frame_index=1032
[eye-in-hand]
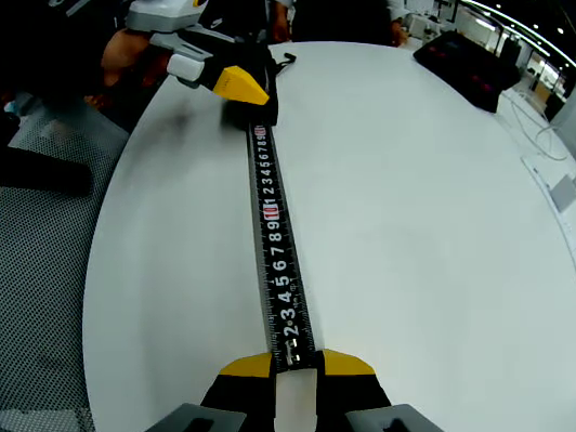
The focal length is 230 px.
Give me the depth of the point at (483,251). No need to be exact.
0.14 meters
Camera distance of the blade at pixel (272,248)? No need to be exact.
0.13 meters
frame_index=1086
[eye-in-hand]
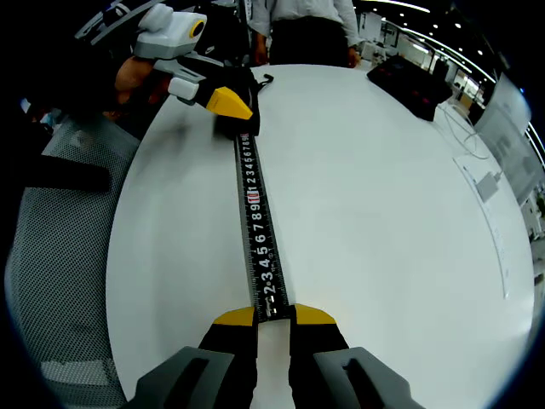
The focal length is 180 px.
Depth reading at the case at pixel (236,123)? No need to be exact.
0.21 meters
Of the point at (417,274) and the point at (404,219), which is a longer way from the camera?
the point at (404,219)
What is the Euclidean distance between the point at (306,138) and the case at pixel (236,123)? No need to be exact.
0.09 meters
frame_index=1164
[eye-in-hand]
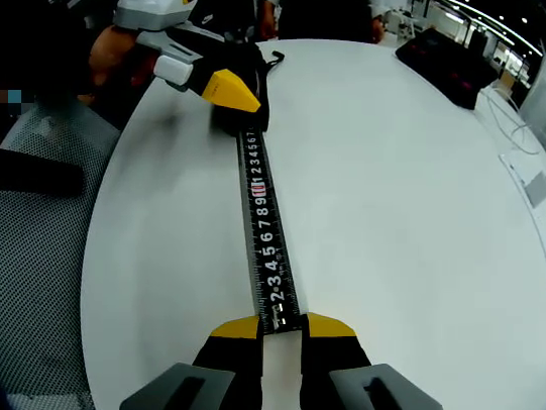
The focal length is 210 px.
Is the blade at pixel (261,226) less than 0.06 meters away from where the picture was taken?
nope
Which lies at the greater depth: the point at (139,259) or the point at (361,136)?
the point at (361,136)
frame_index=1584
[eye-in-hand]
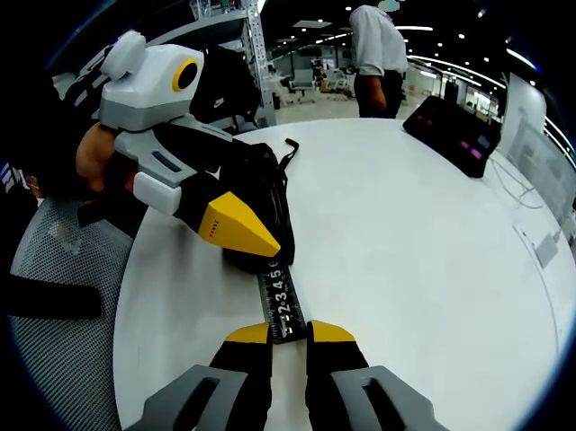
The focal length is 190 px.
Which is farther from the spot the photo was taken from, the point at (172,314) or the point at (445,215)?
the point at (445,215)
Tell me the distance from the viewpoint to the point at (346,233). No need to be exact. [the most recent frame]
0.19 meters
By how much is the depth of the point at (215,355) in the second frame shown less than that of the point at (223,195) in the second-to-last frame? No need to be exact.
0.13 meters
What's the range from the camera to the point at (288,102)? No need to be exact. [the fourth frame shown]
3.60 meters
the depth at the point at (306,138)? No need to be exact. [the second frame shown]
0.22 meters
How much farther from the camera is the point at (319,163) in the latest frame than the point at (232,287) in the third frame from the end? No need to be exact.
0.15 meters
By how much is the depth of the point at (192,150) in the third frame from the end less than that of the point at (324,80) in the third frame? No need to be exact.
0.06 meters
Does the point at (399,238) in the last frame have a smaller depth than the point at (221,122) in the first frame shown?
yep
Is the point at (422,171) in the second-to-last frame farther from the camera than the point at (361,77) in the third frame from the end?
nope
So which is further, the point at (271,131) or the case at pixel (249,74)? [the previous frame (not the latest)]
the point at (271,131)
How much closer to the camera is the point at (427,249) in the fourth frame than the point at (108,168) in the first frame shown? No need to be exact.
0.09 meters
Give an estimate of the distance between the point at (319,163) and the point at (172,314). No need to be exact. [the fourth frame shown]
0.28 meters
